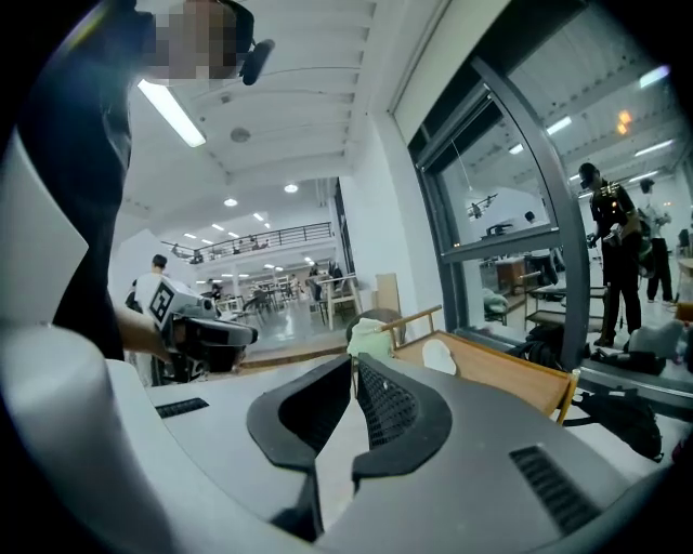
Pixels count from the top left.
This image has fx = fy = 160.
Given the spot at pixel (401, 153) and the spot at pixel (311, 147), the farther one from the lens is the spot at pixel (311, 147).
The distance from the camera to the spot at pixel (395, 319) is 1.48m.
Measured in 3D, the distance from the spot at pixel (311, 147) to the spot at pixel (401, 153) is 1.55m.
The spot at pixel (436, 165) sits 1.10m from the camera.
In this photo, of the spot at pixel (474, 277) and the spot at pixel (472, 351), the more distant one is the spot at pixel (474, 277).
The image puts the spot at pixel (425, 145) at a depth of 1.14m.
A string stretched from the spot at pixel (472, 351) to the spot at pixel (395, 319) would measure 0.96m.
